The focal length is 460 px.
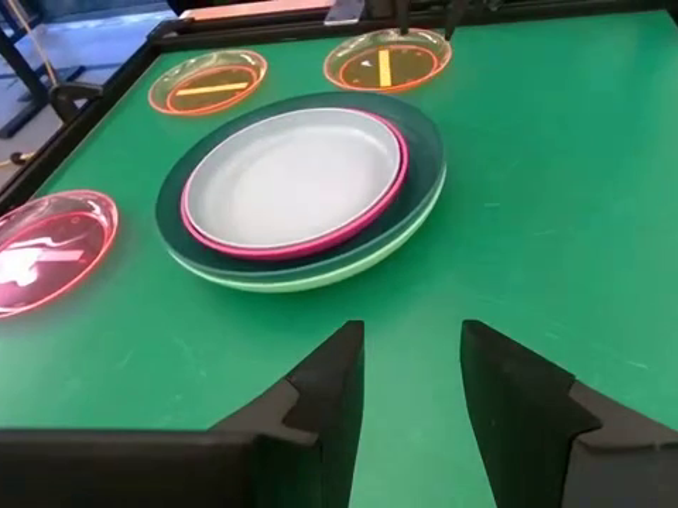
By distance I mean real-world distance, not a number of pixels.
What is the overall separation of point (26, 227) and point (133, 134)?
0.168m

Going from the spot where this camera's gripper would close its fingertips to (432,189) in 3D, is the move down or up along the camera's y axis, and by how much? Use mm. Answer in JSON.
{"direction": "up", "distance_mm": 68}

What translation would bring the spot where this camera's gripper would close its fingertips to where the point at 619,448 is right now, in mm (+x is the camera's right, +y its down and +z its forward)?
(13, 1, -61)

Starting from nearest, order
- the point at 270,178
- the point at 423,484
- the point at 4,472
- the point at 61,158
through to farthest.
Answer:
the point at 4,472 → the point at 423,484 → the point at 270,178 → the point at 61,158

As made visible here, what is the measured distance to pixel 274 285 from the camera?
322mm

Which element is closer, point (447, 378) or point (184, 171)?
point (447, 378)

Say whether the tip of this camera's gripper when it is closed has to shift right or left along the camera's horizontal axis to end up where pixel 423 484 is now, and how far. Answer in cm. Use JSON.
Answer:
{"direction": "right", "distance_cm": 3.0}

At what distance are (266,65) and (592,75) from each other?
0.399 m

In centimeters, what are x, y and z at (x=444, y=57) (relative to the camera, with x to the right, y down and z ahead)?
(12.7, -23.7, 54.4)

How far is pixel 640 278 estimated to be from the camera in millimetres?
309

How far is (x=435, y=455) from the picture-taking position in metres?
0.261

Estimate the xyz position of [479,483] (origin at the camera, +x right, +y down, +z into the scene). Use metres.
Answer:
(0.078, 0.128, 0.246)

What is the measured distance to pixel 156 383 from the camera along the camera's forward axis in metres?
0.332

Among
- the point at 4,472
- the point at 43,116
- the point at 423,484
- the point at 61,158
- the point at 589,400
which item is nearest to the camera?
the point at 4,472

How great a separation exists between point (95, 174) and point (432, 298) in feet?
1.356

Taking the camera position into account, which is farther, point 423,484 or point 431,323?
point 431,323

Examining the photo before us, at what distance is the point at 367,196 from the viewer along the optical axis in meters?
0.365

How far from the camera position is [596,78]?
0.476m

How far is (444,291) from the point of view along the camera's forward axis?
0.335 metres

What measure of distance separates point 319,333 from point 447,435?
0.113m

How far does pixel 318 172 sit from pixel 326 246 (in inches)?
4.19

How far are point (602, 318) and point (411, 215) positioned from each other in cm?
14.7

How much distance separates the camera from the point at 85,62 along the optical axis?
10.297ft

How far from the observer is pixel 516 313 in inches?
12.21

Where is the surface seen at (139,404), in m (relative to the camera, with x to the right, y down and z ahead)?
(-0.137, 0.104, 0.322)

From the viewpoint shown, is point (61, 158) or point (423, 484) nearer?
point (423, 484)

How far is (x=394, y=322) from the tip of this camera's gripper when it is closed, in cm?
22.0
